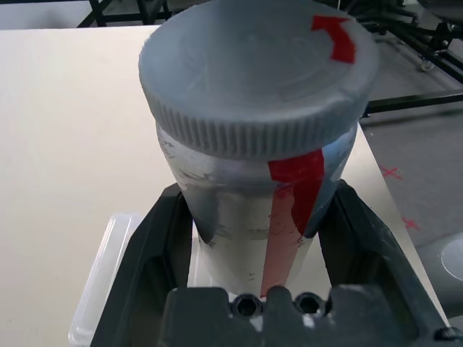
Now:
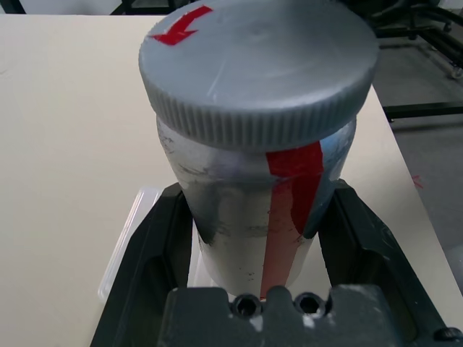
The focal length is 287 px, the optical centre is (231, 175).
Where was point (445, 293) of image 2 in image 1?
hidden
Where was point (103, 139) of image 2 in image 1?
[73, 161]
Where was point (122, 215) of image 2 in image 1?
[95, 243]
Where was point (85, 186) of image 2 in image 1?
[55, 215]
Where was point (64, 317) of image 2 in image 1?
out of view
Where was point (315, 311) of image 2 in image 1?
on the gripper
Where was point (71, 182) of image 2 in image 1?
[39, 211]
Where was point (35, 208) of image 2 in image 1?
[0, 243]
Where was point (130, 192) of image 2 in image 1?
[102, 217]
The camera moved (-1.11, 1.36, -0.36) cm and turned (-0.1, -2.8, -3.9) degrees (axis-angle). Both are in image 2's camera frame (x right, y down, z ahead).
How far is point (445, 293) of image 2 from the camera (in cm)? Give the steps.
Match in image 1: hidden, so can't triangulate
Depth ≈ 19.8 cm
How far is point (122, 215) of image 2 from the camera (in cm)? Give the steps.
Match in image 1: (95, 243)
Lens distortion: small
With the camera's turn undone = (95, 243) rotated by (0.1, 2.8, 3.9) degrees = (108, 232)
Disparity in y = 232 − 215 = 17 px
Pixels from centre = 232 − 175 = 57 px
Depth = (focal length × move down − pixels from centre × move ahead) / disparity = (287 × 1.36 − 57 × (-0.36)) / 17 = (390.32 − (-20.52)) / 17 = 410.84 / 17 = 24.2 cm
